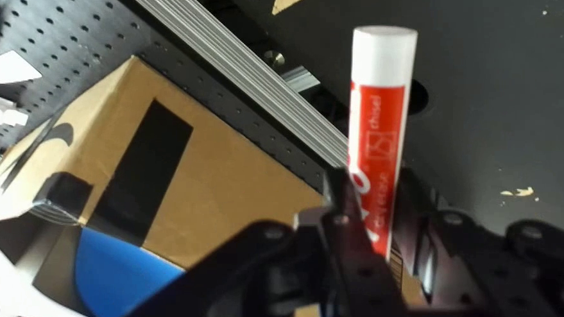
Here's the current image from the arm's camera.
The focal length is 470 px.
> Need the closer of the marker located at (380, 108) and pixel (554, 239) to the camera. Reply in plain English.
For the marker located at (380, 108) versus pixel (554, 239), closer to the camera is pixel (554, 239).
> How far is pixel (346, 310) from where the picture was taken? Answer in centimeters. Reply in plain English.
The camera is separated from pixel (346, 310) by 8.8 cm.
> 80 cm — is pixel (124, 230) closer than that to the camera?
yes
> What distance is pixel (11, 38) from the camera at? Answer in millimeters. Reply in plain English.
Pixel (11, 38) sits 481 mm from the camera.
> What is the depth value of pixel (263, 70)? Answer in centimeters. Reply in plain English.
From the lens, pixel (263, 70) is about 50.2 cm away.
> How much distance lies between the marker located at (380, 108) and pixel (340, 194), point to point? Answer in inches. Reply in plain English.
A straight line from the marker located at (380, 108) to pixel (340, 194) would be 1.2 in long.
